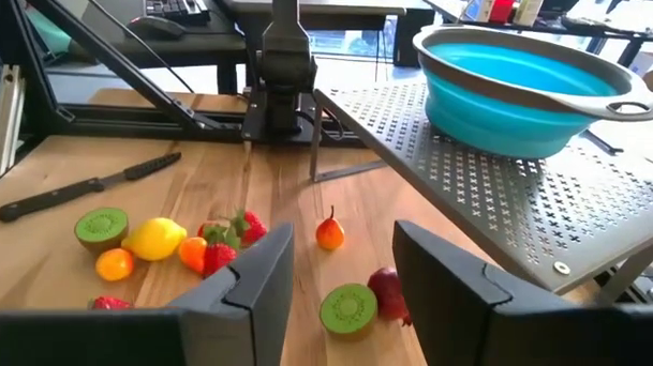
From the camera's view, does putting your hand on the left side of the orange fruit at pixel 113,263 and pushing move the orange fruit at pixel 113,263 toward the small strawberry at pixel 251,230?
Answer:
Yes
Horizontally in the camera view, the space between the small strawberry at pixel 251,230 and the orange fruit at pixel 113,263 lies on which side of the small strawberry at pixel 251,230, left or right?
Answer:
Left
